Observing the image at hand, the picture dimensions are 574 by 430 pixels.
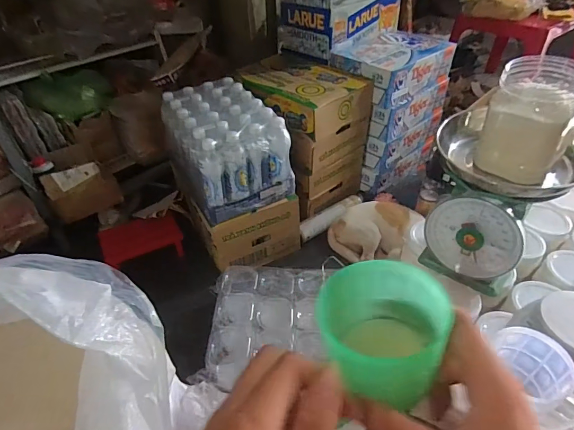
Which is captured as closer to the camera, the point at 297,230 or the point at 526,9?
the point at 297,230

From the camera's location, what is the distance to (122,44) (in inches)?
55.68

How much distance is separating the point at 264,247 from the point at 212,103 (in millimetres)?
462

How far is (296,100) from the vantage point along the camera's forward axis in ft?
3.679

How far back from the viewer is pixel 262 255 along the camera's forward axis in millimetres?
1193

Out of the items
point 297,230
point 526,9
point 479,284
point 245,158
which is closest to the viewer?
point 479,284

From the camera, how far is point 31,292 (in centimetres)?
33.5

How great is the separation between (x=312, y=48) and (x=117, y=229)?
89.8cm

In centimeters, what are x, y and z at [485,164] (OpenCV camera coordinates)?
(27.1, -6.9, 53.6)

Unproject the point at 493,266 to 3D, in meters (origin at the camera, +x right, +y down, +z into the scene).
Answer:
(0.315, 0.079, 0.598)

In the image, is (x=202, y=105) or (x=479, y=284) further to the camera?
(x=202, y=105)

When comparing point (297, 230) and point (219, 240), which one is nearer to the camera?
point (219, 240)

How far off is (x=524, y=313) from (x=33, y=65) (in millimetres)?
1497

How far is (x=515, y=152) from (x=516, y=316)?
0.247 metres

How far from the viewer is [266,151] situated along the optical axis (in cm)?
99.8

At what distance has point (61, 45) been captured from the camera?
127.2 centimetres

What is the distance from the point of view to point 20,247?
109.4 centimetres

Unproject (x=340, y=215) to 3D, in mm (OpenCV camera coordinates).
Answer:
(174, 1, 1263)

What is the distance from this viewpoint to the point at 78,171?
122.0cm

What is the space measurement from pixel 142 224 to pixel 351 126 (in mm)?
747

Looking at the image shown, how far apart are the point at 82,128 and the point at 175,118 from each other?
18.84 inches

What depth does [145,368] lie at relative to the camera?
344mm

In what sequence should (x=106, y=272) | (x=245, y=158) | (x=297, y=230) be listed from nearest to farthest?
1. (x=106, y=272)
2. (x=245, y=158)
3. (x=297, y=230)
